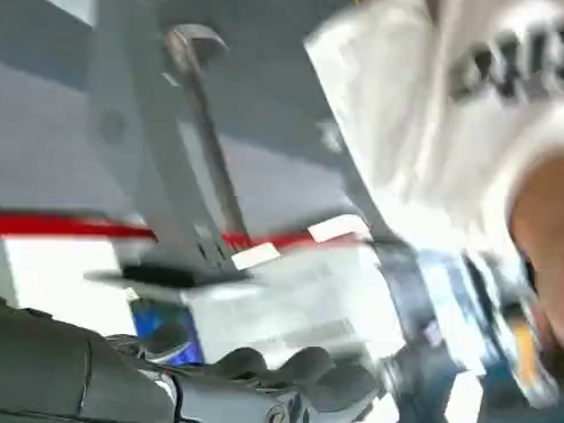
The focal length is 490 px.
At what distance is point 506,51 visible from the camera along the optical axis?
2.053 feet

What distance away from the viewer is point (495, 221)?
60.9cm

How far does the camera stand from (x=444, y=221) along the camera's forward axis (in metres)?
0.64

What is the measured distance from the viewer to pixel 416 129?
2.086ft

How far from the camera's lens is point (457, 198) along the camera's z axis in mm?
629

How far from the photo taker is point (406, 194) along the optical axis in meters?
0.64

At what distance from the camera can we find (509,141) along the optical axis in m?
0.62
